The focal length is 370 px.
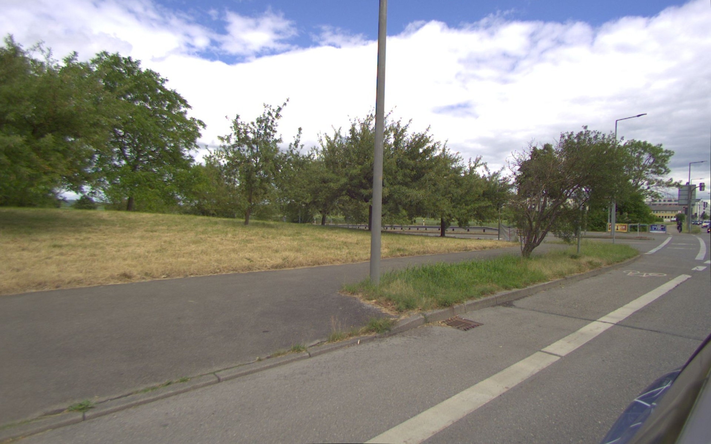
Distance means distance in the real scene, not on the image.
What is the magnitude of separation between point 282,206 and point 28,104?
77.1ft

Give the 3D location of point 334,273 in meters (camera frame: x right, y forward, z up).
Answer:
(-0.36, 8.30, -1.23)

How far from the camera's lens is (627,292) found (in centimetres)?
750

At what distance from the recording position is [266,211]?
41.6 metres

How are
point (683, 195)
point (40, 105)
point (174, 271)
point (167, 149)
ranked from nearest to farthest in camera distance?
1. point (174, 271)
2. point (40, 105)
3. point (167, 149)
4. point (683, 195)

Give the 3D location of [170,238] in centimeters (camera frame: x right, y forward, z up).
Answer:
(-511, 1041, -56)

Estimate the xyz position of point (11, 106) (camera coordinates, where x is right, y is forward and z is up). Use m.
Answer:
(-8.08, 8.76, 2.56)

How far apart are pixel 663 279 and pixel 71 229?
15867mm

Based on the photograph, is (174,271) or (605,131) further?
(605,131)

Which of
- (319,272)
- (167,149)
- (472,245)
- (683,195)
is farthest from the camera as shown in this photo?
(683,195)

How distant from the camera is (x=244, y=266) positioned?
28.5 feet

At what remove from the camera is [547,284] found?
797 centimetres

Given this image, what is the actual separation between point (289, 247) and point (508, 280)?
621 cm

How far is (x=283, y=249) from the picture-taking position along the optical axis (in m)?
10.8

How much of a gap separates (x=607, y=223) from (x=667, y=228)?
7.16 metres

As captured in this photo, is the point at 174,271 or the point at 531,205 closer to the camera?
the point at 174,271

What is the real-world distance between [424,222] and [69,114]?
53.2 metres

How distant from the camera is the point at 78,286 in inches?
250

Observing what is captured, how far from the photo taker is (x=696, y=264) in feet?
40.7

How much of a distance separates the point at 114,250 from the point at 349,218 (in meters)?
25.9

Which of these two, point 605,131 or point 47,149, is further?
point 605,131

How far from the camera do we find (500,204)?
2447 cm

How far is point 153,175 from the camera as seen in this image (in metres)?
21.4
